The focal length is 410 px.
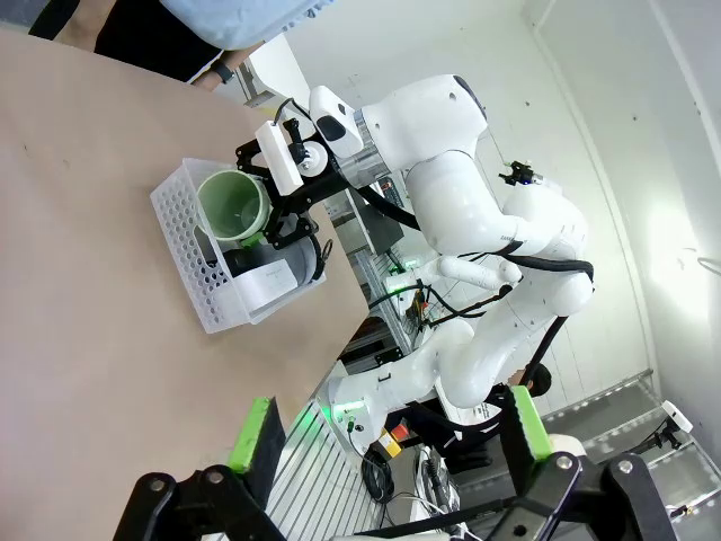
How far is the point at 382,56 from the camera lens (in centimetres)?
314.0

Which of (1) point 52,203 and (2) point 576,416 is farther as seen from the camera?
(2) point 576,416

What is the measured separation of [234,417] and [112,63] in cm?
51.9

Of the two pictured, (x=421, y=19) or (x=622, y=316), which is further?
(x=622, y=316)

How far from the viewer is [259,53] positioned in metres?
1.115

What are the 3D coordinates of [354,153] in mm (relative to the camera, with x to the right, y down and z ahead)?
(-7, -135, 436)

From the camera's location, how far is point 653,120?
2.045m

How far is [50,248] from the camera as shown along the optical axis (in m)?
0.299

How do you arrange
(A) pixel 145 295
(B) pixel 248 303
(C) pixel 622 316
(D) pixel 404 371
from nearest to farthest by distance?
(A) pixel 145 295 < (B) pixel 248 303 < (D) pixel 404 371 < (C) pixel 622 316

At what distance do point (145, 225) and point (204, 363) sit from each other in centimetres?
18.0

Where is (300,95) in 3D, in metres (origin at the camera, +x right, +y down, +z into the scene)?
(-0.213, -0.643, 1.344)

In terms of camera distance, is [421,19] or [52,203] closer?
[52,203]

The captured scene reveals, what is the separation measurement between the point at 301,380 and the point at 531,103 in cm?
326.8

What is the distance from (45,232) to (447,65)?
348.6 cm

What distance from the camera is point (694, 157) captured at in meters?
1.797

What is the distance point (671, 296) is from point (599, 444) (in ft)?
4.235

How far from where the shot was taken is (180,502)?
9.3 cm

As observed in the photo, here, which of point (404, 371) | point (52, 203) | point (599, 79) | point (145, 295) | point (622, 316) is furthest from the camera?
point (622, 316)

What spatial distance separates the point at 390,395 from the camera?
96.0 centimetres

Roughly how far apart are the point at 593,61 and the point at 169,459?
3335mm

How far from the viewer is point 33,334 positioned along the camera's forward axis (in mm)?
256

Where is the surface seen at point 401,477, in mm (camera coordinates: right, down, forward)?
(125, 610, 1138)

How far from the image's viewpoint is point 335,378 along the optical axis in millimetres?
1057
